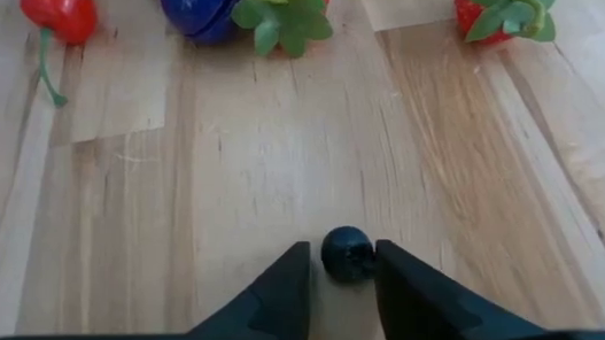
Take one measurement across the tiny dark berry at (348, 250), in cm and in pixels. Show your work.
True size ~ 1.6 cm
Opposite edges: (348, 226), (348, 284)
Size in the image = 284 - 226 = 58 px
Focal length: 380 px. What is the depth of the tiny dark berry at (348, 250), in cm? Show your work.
Depth = focal length * true size / size in the image = 380 * 1.6 / 58 = 10.5 cm
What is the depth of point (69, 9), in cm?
15.0
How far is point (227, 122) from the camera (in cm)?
13.7
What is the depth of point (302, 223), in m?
0.118
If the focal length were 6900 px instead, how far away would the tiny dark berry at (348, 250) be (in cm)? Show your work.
Depth = focal length * true size / size in the image = 6900 * 1.6 / 58 = 190.3 cm
